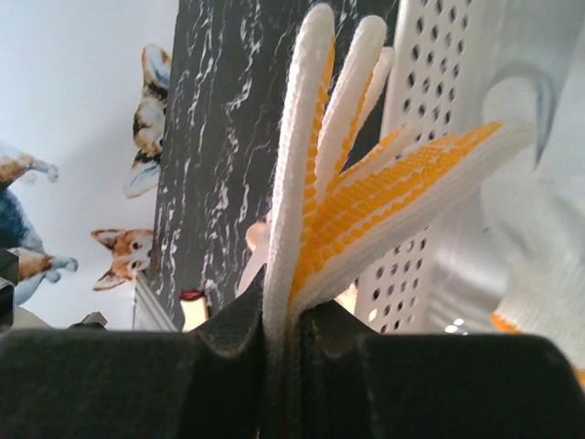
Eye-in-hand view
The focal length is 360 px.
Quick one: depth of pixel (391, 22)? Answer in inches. ~11.5 inches
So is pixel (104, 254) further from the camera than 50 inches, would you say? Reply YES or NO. NO
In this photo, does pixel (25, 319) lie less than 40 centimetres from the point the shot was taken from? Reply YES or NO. YES
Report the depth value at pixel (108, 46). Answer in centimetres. ~60.1 centimetres
